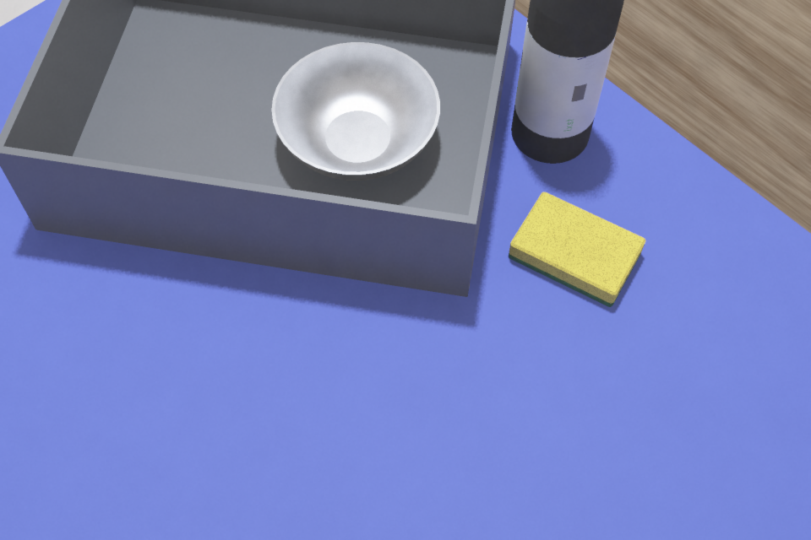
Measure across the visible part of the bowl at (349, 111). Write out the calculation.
Physical span ≈ 15.5 cm
Opposite edges: (272, 111), (439, 111)
Apparent span = 439 - 272 = 167 px
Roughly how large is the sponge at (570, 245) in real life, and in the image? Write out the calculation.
Physical span ≈ 10.4 cm
Opposite edges: (523, 222), (629, 274)
Apparent span = √((629 - 523)² + (274 - 222)²) = 118 px
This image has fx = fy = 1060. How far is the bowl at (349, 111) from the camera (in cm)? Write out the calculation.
Depth = focal length × physical span / apparent span = 1060 × 15.5 / 167 = 98.4 cm
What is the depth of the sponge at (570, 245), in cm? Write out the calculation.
Depth = focal length × physical span / apparent span = 1060 × 10.4 / 118 = 93.4 cm
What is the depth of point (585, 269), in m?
0.921
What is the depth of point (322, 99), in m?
1.027
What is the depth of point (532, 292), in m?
0.938
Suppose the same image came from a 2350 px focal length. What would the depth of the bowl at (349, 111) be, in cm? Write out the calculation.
Depth = focal length × physical span / apparent span = 2350 × 15.5 / 167 = 218.1 cm
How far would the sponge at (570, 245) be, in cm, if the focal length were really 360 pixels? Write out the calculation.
Depth = focal length × physical span / apparent span = 360 × 10.4 / 118 = 31.7 cm
